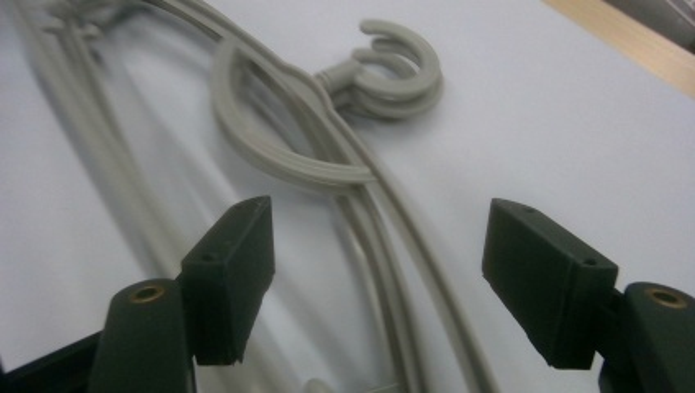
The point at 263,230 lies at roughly 4 inches from the camera.
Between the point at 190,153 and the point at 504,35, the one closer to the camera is the point at 190,153.
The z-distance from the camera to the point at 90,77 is 8 inches.
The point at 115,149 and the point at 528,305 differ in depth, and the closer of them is the point at 528,305.
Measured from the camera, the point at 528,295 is 3 inches away.
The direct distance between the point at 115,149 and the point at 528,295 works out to 8 inches.
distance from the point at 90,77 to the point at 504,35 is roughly 11 inches
